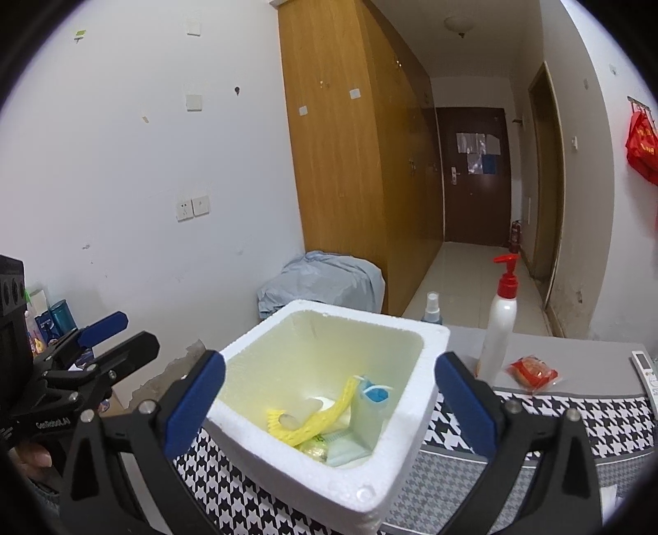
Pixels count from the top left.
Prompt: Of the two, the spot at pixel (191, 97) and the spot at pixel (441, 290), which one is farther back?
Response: the spot at pixel (441, 290)

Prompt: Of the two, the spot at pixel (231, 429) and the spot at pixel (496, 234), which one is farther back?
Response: the spot at pixel (496, 234)

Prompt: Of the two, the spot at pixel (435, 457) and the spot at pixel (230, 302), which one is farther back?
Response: the spot at pixel (230, 302)

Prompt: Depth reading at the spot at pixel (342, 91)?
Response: 44.6 inches

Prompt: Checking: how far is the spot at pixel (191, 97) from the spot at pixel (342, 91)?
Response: 32.2 inches

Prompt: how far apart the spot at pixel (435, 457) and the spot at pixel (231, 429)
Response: 9.4 inches

